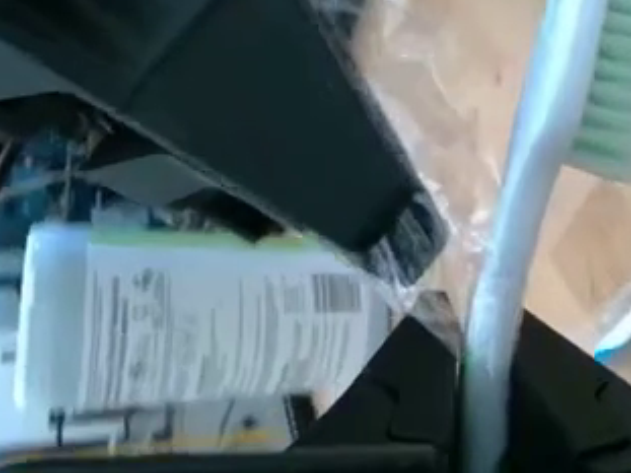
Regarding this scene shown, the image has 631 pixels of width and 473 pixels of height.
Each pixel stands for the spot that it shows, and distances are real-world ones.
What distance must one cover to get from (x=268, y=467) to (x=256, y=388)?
0.391 meters

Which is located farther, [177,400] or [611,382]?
[177,400]

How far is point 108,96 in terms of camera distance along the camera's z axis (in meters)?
0.086

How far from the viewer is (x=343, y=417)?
6.7 cm

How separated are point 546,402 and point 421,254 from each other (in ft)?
0.097

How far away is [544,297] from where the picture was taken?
0.288 m

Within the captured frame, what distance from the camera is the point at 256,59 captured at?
0.084 meters

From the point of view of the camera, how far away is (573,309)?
27.1 centimetres

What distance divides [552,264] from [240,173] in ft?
0.754

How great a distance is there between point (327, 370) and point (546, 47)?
363mm

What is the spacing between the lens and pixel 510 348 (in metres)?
0.079

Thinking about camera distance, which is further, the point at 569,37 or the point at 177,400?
the point at 177,400

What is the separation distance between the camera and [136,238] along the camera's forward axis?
0.399m

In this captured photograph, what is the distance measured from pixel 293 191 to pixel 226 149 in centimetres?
1.0

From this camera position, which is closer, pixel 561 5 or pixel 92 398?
pixel 561 5

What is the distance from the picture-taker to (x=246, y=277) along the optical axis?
40.1cm

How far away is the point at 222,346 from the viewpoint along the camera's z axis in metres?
0.393

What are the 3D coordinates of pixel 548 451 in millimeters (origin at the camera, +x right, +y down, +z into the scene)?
(24, 22, 65)

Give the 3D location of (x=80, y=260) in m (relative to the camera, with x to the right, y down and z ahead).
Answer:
(-0.125, 0.013, 0.377)

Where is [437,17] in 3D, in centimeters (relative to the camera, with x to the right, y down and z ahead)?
(7.3, -13.2, 38.4)

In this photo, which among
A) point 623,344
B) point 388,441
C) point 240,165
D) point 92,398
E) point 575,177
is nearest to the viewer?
point 388,441

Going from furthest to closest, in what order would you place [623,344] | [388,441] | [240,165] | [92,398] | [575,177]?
[92,398], [575,177], [623,344], [240,165], [388,441]

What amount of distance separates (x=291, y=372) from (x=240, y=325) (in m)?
0.048
